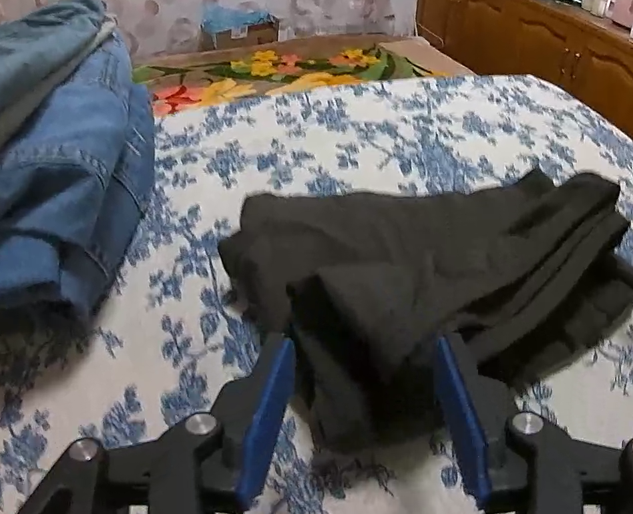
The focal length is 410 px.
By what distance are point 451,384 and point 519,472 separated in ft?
0.100

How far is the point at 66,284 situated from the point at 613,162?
44.8 cm

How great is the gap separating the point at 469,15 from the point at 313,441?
2.049 m

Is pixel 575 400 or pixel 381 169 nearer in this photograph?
pixel 575 400

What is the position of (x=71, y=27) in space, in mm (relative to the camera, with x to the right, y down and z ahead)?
(-183, -160, 223)

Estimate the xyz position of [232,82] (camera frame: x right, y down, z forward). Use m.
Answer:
(-0.254, -0.501, 1.102)

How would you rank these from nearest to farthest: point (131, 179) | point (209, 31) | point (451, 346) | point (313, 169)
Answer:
point (451, 346)
point (131, 179)
point (313, 169)
point (209, 31)

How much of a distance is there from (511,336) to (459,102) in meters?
0.307

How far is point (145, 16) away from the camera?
1603mm

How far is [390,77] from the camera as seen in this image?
3.649ft

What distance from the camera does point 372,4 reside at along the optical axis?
188.2 cm

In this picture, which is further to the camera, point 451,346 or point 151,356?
point 151,356

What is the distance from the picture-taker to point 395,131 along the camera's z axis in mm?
341

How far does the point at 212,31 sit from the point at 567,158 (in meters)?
1.791

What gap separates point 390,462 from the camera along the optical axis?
0.513ft

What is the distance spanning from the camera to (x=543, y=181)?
0.828 ft

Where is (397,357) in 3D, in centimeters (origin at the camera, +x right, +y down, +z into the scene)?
(2.7, 3.5, 13.7)

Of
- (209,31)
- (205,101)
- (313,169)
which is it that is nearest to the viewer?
(313,169)

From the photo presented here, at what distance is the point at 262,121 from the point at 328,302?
244mm

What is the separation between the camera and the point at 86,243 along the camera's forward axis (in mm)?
190

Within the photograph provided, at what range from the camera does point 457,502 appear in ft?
0.462

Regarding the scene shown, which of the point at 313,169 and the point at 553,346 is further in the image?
the point at 313,169

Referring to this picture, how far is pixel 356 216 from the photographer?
22.9 cm
